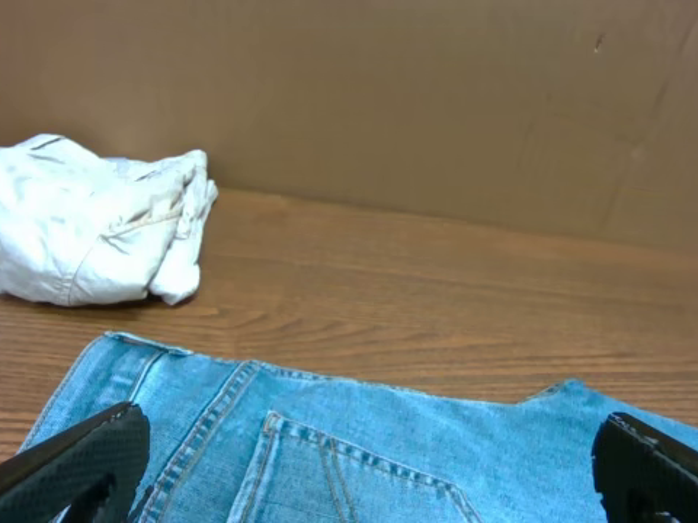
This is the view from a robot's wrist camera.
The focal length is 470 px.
Prompt: Can you tell me whether the cream-white garment located at (51, 224) or the jeans located at (288, 445) is farther from the gripper's fingertips?
Response: cream-white garment

Prompt: Straight-line from the fingertips, is the pocket located at (317, 480) at most 0.3 metres away? Return a boolean.
Response: true

